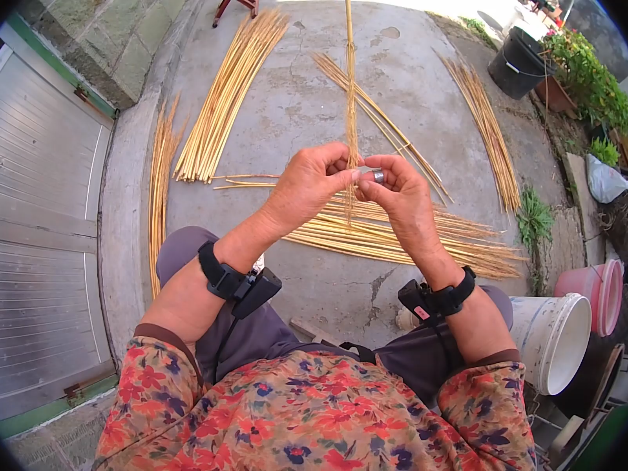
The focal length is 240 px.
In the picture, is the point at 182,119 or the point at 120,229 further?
the point at 182,119

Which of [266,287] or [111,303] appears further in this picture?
[111,303]

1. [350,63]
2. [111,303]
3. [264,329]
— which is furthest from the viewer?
[111,303]

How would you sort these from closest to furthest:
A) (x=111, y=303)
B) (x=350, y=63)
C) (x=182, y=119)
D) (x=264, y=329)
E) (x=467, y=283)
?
1. (x=350, y=63)
2. (x=467, y=283)
3. (x=264, y=329)
4. (x=111, y=303)
5. (x=182, y=119)

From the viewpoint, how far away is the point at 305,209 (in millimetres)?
244

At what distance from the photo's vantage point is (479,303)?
23.3 cm

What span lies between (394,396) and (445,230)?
2.154 feet

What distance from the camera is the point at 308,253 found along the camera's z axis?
0.72 metres

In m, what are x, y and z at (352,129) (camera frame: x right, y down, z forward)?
(0.043, -0.117, 0.247)

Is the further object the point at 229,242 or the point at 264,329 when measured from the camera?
the point at 264,329

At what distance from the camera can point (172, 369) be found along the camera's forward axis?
0.615 feet

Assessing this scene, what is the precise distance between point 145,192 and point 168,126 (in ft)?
0.91

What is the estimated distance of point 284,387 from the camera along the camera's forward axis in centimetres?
22.6

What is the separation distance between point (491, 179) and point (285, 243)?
2.762ft

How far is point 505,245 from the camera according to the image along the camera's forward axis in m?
0.73

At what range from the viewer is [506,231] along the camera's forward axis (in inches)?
29.19

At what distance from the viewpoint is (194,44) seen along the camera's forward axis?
83.9 centimetres

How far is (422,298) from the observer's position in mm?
288

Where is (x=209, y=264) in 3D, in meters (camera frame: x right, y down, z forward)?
(-0.111, 0.031, 0.238)

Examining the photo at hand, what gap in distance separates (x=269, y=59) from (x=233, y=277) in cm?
98.6

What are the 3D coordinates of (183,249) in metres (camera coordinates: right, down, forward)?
(-0.179, 0.019, 0.297)

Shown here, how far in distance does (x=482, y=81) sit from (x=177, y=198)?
156.1cm

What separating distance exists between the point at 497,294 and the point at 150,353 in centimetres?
47.5
